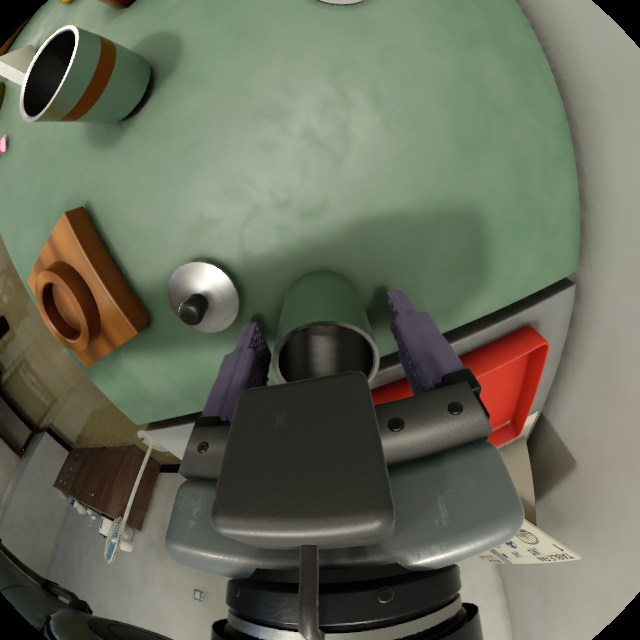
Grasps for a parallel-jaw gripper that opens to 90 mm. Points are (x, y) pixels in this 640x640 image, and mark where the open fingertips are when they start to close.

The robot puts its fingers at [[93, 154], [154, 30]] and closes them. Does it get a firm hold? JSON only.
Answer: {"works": false, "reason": "slips"}

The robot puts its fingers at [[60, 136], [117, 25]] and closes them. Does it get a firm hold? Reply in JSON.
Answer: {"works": true}

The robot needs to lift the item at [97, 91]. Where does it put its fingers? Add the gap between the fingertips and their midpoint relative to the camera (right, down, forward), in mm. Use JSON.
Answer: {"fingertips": [[57, 137], [114, 22]], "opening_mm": 78, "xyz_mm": [-138, -139, 46]}

